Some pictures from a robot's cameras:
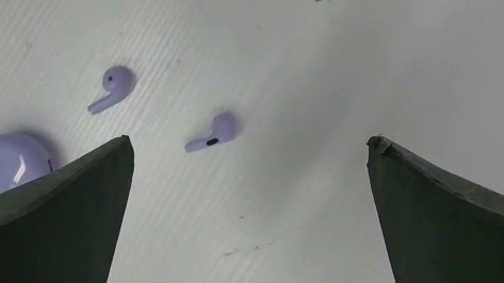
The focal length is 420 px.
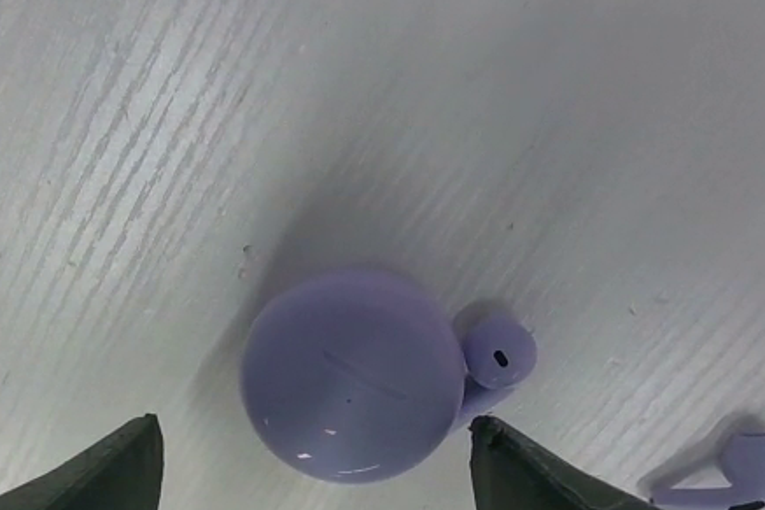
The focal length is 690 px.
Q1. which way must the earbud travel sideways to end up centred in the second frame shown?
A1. left

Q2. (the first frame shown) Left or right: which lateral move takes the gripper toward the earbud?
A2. left

